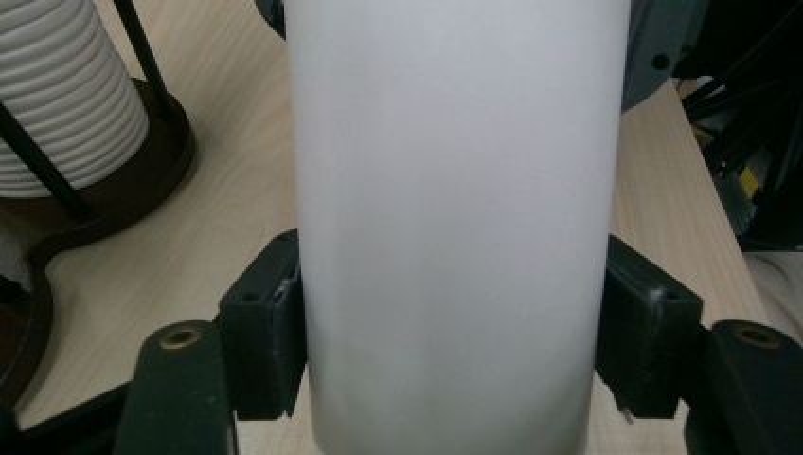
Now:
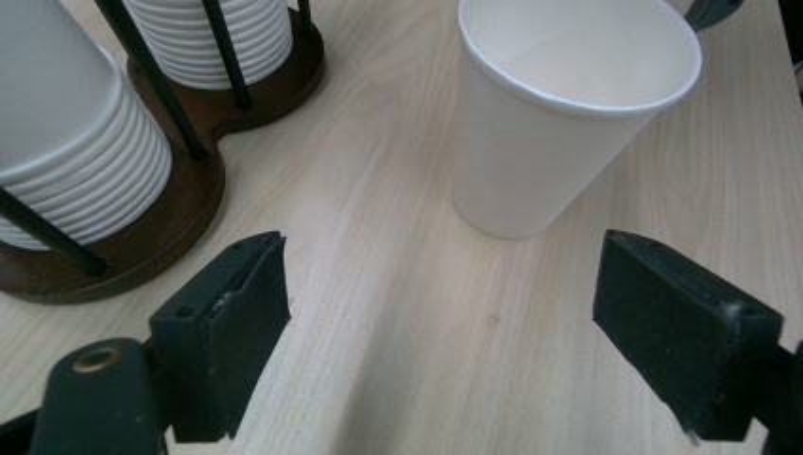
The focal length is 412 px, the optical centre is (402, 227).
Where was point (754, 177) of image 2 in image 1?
[672, 224]
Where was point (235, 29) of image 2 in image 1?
[46, 126]
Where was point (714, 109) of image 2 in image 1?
[622, 153]
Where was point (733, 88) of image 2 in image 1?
[635, 129]
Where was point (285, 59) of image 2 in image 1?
[137, 148]
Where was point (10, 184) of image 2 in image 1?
out of view
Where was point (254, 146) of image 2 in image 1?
[99, 264]
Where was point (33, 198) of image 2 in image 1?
out of view
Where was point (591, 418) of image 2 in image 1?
out of view
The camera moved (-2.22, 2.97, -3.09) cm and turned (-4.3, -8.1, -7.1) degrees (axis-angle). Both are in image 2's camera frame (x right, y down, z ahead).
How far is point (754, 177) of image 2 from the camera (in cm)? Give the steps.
Same point in image 1: (672, 224)
Lens distortion: small
Without the rotation = (672, 224) rotated by (4.3, 8.1, 7.1) degrees = (764, 232)
Disparity in y = 232 - 177 = 55 px
Pixels from centre = 232 - 227 = 5 px
Depth = (focal length · move down - pixels from centre · move ahead) / disparity = (412 · 2.97 - 5 · (-3.09)) / 55 = (1223.64 - (-15.45)) / 55 = 1239.09 / 55 = 22.5 cm
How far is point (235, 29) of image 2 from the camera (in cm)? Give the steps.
Same point in image 1: (46, 126)
Lens distortion: small
Without the rotation = (46, 126) rotated by (4.3, 8.1, 7.1) degrees = (146, 68)
Disparity in x = 146 - 235 = -89 px
Pixels from centre = 146 - 402 = -256 px
Depth = (focal length · move right - pixels from centre · move ahead) / disparity = (412 · (-2.22) - (-256) · (-3.09)) / (-89) = (-914.64 - 791.04) / (-89) = -1705.68 / (-89) = 19.2 cm
